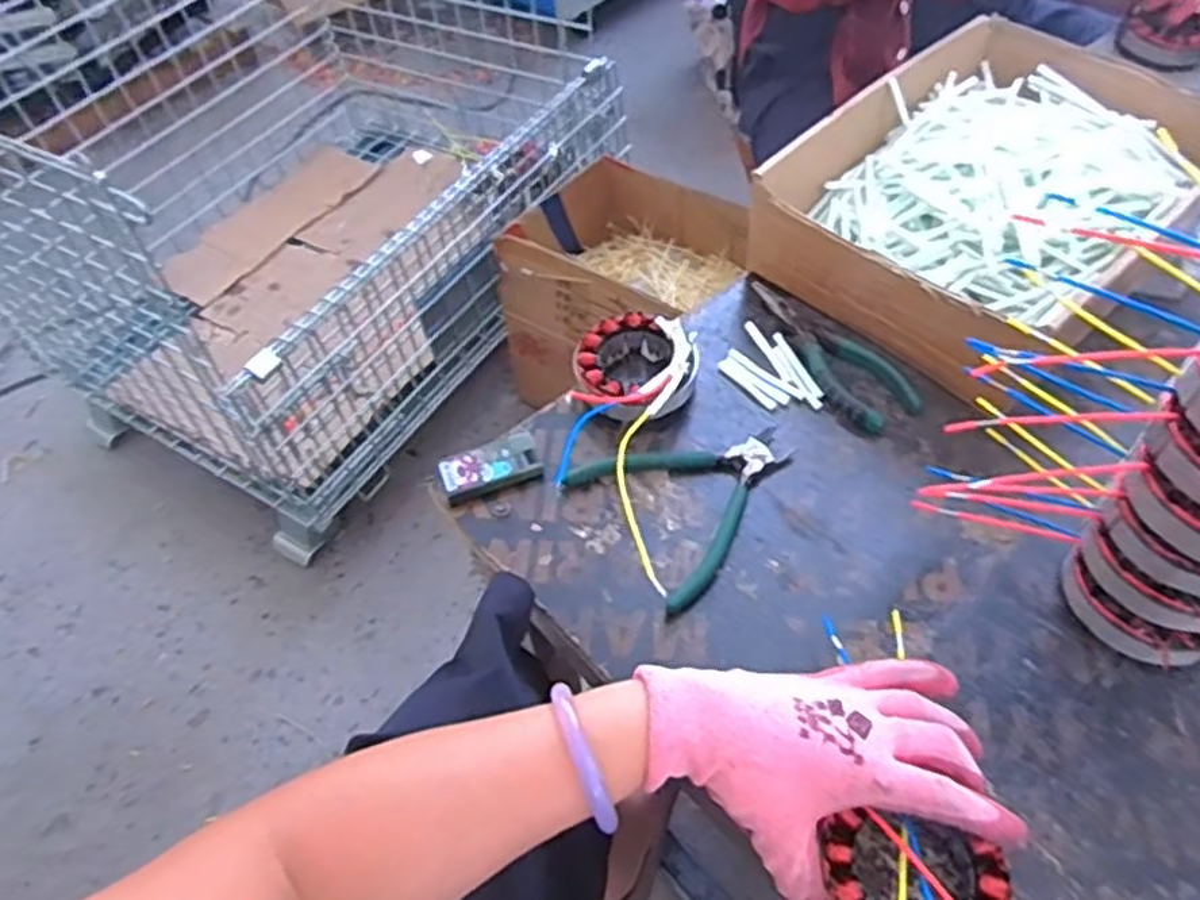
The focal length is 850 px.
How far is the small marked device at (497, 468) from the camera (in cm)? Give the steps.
Opposite edges: (440, 483), (538, 451)
Real size parallel to the image plane ≈ 7.1 cm
Size in pixels = √((538 - 440)² + (483 - 451)²) = 103 px
Distance = focal length × real size / size in pixels = 850 × 7.1 / 103 = 58.6 cm
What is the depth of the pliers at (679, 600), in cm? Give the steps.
Opposite edges: (560, 483), (790, 455)
Real size parallel to the image plane ≈ 15.4 cm
Size in pixels = √((790 - 560)² + (483 - 455)²) = 232 px
Distance = focal length × real size / size in pixels = 850 × 15.4 / 232 = 56.4 cm
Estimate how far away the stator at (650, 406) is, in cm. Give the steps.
Opposite edges: (680, 321), (646, 578)
Real size parallel to the image plane ≈ 17.5 cm
Size in pixels = √((680 - 646)² + (578 - 321)²) = 259 px
Distance = focal length × real size / size in pixels = 850 × 17.5 / 259 = 57.4 cm
